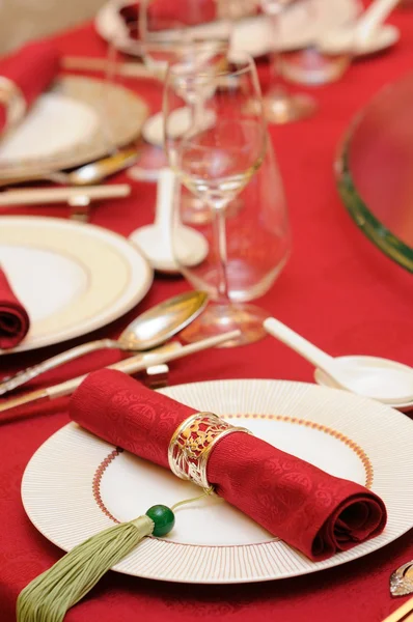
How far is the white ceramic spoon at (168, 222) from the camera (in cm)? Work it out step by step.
Edge pixels: (160, 171), (204, 258)
Real size across the view ≈ 8.6 cm
Size in pixels = √((204 − 160)² + (258 − 171)²) = 97 px
Focal length ≈ 1840 px
Depth = focal length × real size / size in pixels = 1840 × 8.6 / 97 = 163.1 cm
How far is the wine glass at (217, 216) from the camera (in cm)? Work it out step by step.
Edge pixels: (204, 49), (230, 346)
Real size across the view ≈ 24.0 cm
Size in pixels = √((230 − 204)² + (346 − 49)²) = 298 px
Depth = focal length × real size / size in pixels = 1840 × 24.0 / 298 = 148.2 cm
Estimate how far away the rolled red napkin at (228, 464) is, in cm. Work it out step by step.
Edge pixels: (75, 392), (369, 539)
Real size across the view ≈ 21.7 cm
Size in pixels = √((369 − 75)² + (539 − 392)²) = 329 px
Depth = focal length × real size / size in pixels = 1840 × 21.7 / 329 = 121.4 cm
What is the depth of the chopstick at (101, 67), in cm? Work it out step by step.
Edge pixels: (61, 64), (162, 75)
Real size across the view ≈ 12.3 cm
Size in pixels = √((162 − 61)² + (75 − 64)²) = 102 px
Depth = focal length × real size / size in pixels = 1840 × 12.3 / 102 = 221.9 cm
